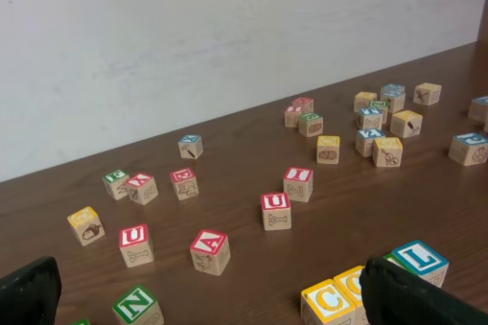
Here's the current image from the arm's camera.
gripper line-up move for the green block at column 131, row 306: Left 2.4 in and down 5.7 in
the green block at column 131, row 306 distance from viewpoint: 10.1 in
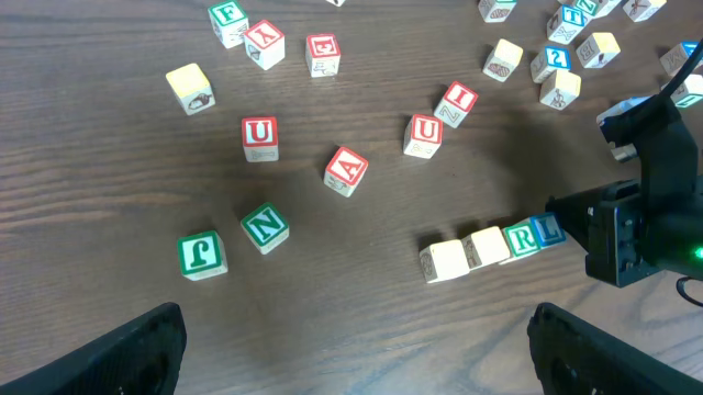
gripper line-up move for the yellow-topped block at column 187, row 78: Left 6.0 in and up 1.1 in
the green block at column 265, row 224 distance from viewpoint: 11.4 in
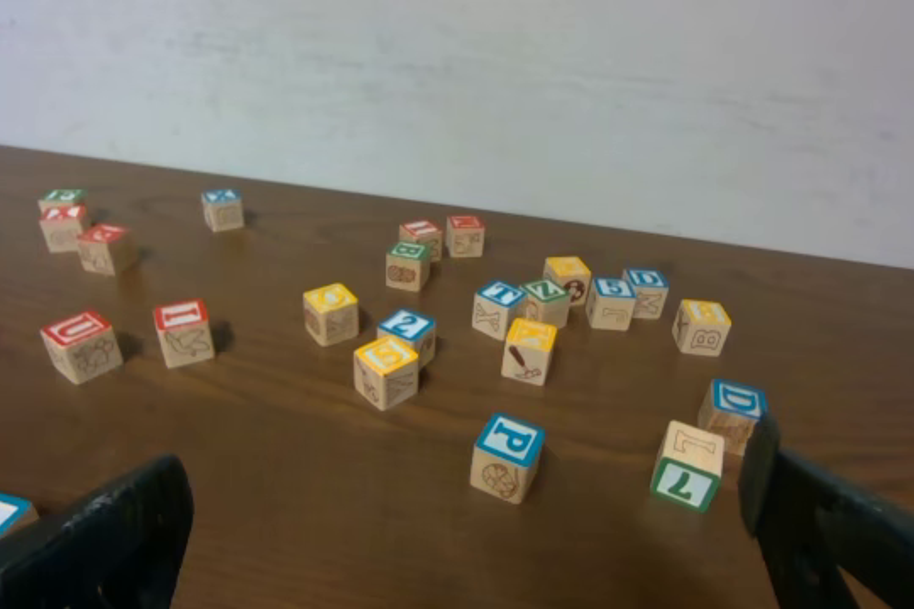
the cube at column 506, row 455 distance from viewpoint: 10.9 in
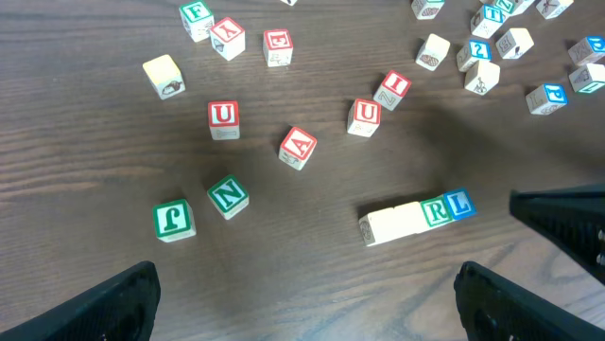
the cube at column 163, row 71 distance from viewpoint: 12.7 in
